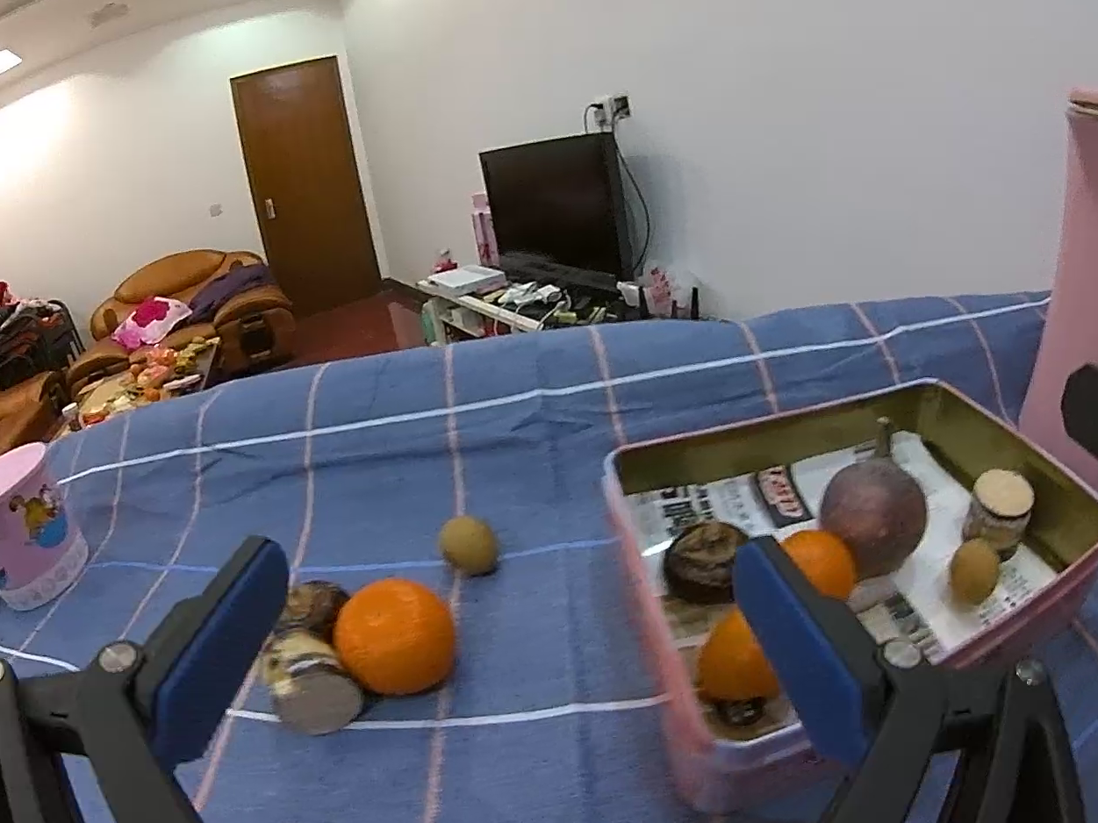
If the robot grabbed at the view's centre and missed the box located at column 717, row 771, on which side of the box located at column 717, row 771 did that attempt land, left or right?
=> left
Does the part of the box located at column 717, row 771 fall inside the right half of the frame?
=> yes
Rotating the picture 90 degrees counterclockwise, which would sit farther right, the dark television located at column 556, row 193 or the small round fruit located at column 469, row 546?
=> the small round fruit
